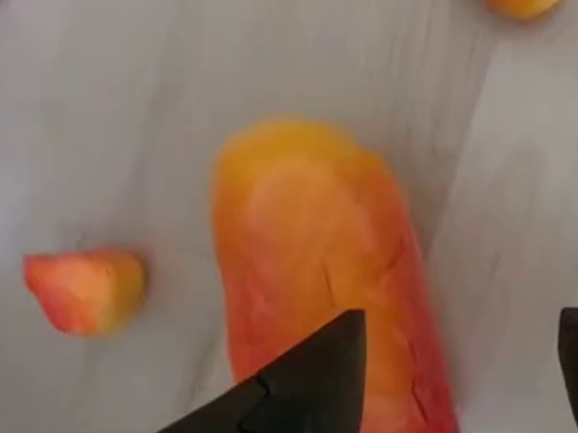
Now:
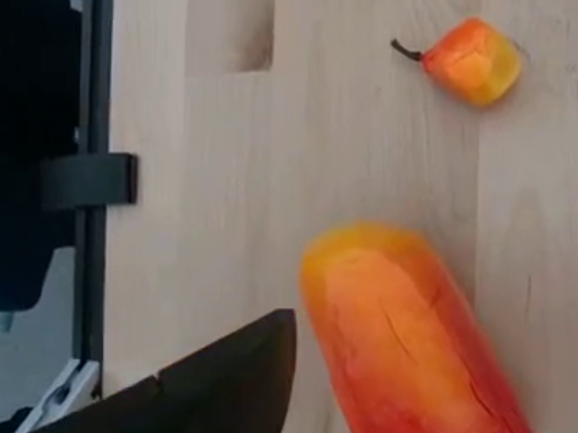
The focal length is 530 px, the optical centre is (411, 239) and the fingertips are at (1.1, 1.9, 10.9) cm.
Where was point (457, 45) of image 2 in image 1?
out of view
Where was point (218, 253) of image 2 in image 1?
[104, 105]
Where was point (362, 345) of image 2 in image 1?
[282, 294]
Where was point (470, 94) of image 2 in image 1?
out of view
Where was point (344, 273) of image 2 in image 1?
[279, 191]
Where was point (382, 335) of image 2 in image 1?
[312, 289]
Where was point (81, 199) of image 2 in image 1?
out of view
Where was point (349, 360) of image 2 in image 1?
[258, 306]
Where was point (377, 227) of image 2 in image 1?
[335, 138]
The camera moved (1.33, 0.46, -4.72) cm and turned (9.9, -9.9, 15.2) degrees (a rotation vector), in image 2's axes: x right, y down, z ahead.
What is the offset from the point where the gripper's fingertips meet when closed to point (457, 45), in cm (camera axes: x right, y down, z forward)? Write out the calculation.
Same point in image 1: out of view, so can't triangulate
Depth by eye ≈ 18.9 cm
Right of the camera = (x - centre x) · depth / focal length = (457 - 411) · 18.9 / 530 = 1.6 cm
Down from the camera = (y - centre y) · depth / focal length = (45 - 239) · 18.9 / 530 = -6.9 cm
Offset = (right, down, depth) - fingertips = (1.6, -6.9, 18.9) - (1.1, 1.9, 10.9) = (0.5, -8.8, 8.0) cm
Is that point where the fingertips would close? no
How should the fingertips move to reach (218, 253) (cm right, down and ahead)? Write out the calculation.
Same point in image 1: (104, 105)
Lens distortion: small
Without the rotation = (104, 105) rotated by (-9.9, 9.9, -15.2) degrees = (209, 270)
Disparity in y = 270 - 253 = 17 px
Pixels from centre = 270 - 239 = 31 px
Depth = (focal length · move down - pixels from centre · move ahead) / disparity = (530 · 0.46 - 31 · (-4.72)) / 17 = (243.8 - (-146.32)) / 17 = 390.12 / 17 = 22.9 cm
Right of the camera = (x - centre x) · depth / focal length = (218 - 411) · 22.9 / 530 = -8.3 cm
Down from the camera = (y - centre y) · depth / focal length = (253 - 239) · 22.9 / 530 = 0.6 cm
Offset = (right, down, depth) - fingertips = (-8.3, 0.6, 22.9) - (1.1, 1.9, 10.9) = (-9.4, -1.3, 12.0) cm
Is that point where the fingertips would close? no
